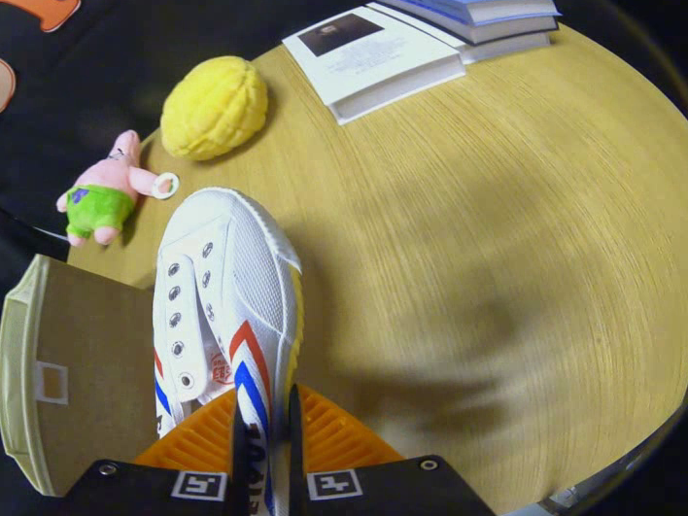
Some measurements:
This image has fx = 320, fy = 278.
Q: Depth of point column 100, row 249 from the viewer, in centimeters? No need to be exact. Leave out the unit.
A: 51
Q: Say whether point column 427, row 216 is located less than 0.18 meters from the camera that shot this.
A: No
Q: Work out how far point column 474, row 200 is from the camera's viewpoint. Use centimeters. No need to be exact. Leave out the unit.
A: 25
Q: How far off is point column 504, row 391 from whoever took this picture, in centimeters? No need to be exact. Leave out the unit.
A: 19
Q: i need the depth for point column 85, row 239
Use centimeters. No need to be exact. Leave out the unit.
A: 44
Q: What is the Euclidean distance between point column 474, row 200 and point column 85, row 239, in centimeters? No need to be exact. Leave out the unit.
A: 61
